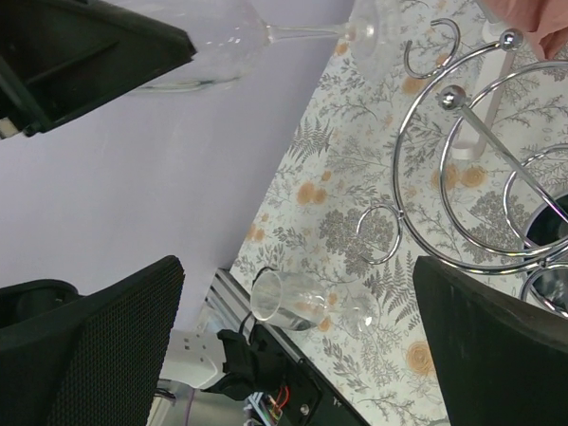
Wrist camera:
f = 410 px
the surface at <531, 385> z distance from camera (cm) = 7.3
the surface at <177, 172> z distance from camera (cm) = 80.0
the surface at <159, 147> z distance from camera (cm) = 76.6
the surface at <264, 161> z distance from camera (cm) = 88.8
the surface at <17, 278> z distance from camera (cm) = 71.9
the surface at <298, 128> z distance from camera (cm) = 84.2
